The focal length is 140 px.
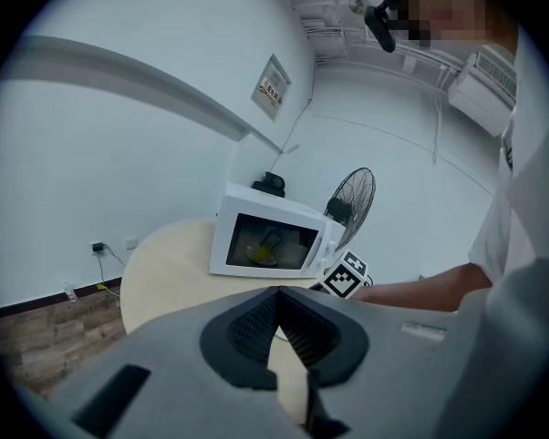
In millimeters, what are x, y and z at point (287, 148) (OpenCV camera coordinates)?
(174, -933, 1696)

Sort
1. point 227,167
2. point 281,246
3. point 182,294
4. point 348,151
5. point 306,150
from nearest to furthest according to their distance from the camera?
point 182,294, point 281,246, point 227,167, point 348,151, point 306,150

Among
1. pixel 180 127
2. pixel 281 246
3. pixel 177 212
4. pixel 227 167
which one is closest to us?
pixel 281 246

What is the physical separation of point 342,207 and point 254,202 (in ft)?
3.171

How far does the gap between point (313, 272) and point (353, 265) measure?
31.2 cm

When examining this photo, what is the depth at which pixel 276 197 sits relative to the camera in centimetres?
62.4

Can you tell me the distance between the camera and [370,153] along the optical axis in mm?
1305

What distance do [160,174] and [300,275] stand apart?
1.084 m

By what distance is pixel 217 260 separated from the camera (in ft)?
1.210

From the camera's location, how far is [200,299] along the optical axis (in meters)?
0.294

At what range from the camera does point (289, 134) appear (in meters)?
1.631

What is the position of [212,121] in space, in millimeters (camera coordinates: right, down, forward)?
(-495, -792, 921)

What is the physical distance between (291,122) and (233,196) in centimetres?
172.6

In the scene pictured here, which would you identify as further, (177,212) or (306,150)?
(306,150)

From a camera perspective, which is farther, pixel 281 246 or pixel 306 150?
pixel 306 150

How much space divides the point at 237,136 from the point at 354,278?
1.421m

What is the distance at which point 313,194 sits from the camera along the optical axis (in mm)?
1638

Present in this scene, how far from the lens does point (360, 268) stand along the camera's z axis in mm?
238

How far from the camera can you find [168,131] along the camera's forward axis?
27.29 inches

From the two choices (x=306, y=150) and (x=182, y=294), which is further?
(x=306, y=150)

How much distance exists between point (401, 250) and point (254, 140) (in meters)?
2.029

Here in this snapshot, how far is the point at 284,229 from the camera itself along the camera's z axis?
1.326 ft

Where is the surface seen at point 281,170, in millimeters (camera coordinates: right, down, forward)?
(92, -659, 1797)
